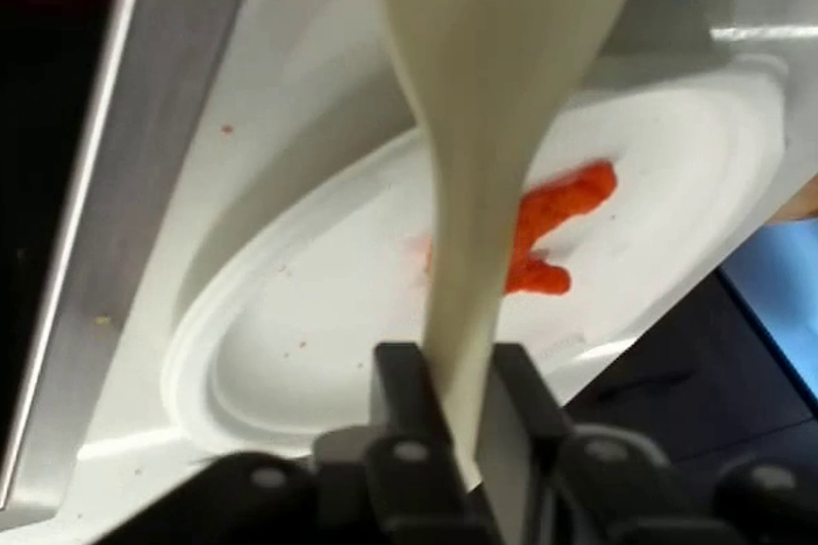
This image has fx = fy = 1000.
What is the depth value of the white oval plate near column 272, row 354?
23.8 cm.

